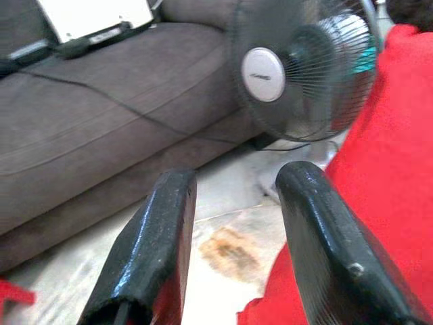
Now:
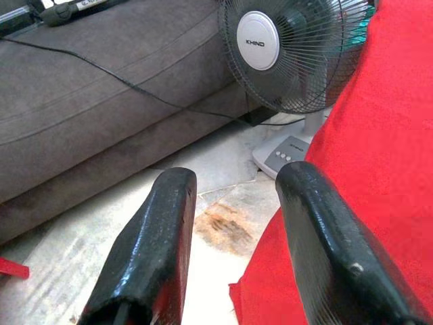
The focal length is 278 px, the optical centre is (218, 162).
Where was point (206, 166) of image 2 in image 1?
[212, 190]
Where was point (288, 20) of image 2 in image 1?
[292, 54]
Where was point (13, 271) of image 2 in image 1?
[19, 296]
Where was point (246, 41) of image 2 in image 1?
[252, 75]
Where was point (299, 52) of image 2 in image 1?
[303, 83]
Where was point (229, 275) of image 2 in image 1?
[235, 302]
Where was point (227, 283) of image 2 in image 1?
[235, 312]
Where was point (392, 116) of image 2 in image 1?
[394, 153]
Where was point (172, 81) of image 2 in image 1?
[180, 110]
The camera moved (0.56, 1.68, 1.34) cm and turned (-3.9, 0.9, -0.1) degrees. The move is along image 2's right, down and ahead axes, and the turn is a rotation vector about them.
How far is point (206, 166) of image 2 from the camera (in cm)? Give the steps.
In image 1: (212, 190)
Lens distortion: small
Without the rotation = (212, 190) rotated by (3.9, -0.9, 0.1) degrees = (208, 171)
Parallax in y = 171 - 166 = 5 px, too small to triangulate
Depth by eye ~ 88.9 cm
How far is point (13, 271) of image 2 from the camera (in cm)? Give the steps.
In image 1: (19, 296)
Lens distortion: small
Without the rotation = (19, 296) rotated by (3.9, -0.9, 0.1) degrees = (18, 274)
Parallax in x = 18 - 13 = 5 px, too small to triangulate
Depth by eye ~ 69.5 cm
